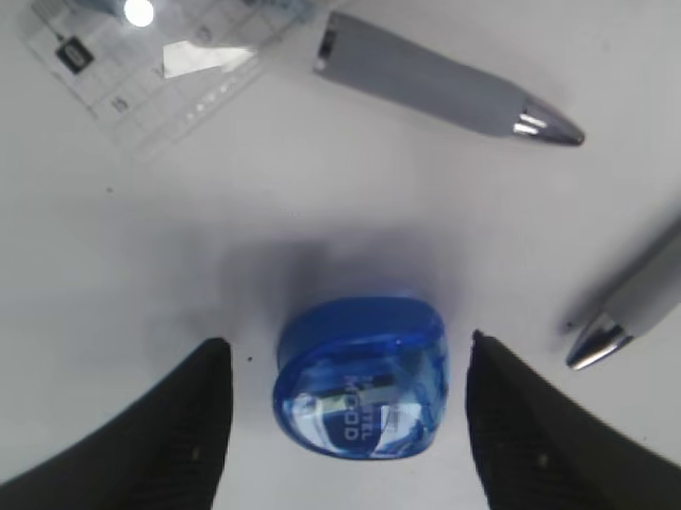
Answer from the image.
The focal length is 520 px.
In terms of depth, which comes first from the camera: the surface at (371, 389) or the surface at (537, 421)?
surface at (537, 421)

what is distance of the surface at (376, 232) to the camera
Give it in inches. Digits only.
4.7

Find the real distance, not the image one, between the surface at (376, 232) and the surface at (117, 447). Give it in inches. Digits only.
2.6

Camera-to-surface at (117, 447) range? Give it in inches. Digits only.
3.0

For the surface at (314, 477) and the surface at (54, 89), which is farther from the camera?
surface at (314, 477)

